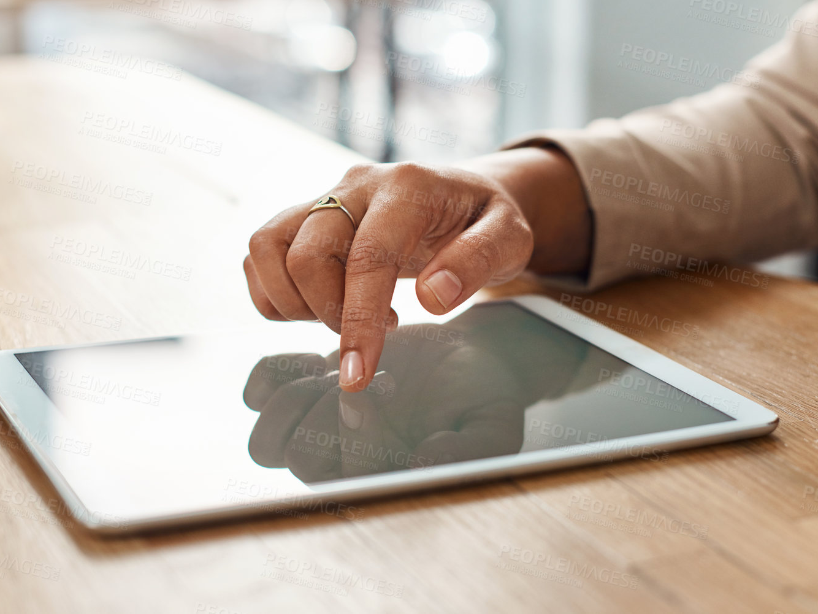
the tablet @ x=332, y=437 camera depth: 486 mm
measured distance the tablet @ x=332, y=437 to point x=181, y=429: 49 mm
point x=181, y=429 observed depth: 492 mm
